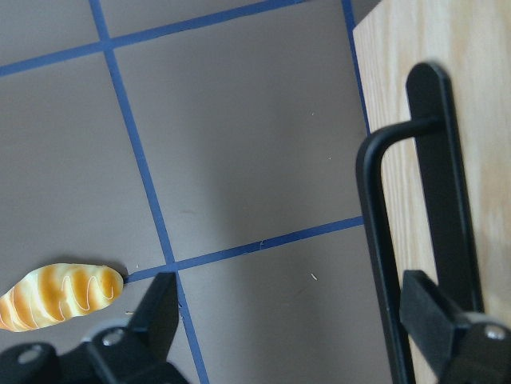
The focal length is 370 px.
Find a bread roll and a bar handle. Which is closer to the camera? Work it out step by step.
Bread roll: at (56, 295), depth ≈ 35.8 cm
Bar handle: at (375, 241), depth ≈ 15.8 cm
Depths: 15.8 < 35.8
Answer: bar handle
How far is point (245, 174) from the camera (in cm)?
38.1
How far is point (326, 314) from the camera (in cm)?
40.7
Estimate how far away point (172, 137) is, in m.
0.373
